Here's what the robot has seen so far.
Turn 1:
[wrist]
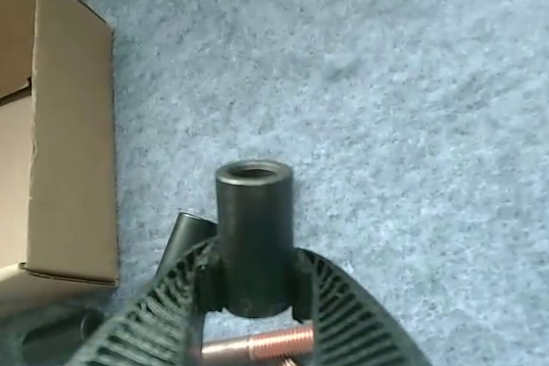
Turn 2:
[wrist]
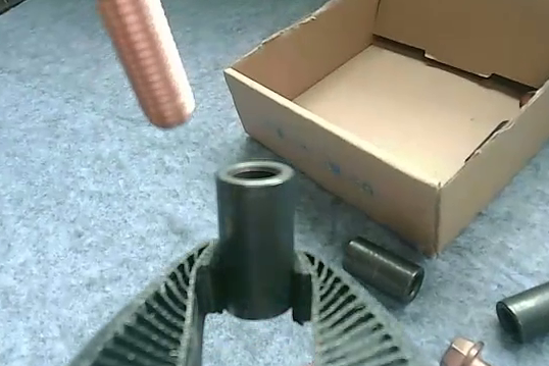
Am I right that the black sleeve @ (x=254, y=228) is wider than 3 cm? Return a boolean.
false

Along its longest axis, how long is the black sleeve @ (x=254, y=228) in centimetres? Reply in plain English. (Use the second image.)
I'd put the black sleeve @ (x=254, y=228) at 4 cm.

